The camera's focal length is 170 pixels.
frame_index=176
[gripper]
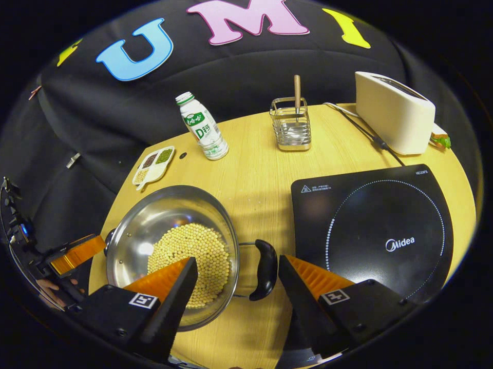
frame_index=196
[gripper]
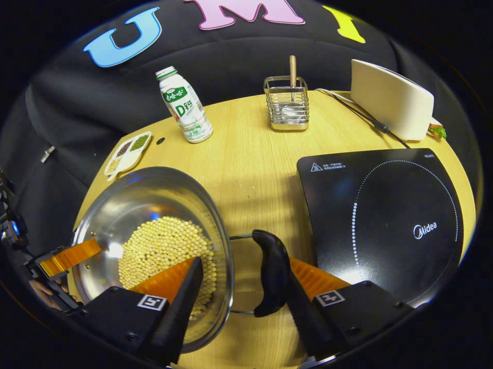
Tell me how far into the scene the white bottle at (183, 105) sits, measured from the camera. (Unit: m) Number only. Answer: 0.260
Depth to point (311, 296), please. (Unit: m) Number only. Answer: 0.070
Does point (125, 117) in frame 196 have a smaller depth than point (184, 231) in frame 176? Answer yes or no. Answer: No.
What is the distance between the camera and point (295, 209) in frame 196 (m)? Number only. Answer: 0.201
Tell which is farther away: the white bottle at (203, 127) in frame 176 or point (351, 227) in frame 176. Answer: white bottle at (203, 127) in frame 176
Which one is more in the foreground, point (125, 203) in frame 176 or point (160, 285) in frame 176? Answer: point (160, 285) in frame 176
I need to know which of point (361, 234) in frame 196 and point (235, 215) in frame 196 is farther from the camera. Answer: point (235, 215) in frame 196
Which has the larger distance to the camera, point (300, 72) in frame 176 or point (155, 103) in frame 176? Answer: point (155, 103) in frame 176
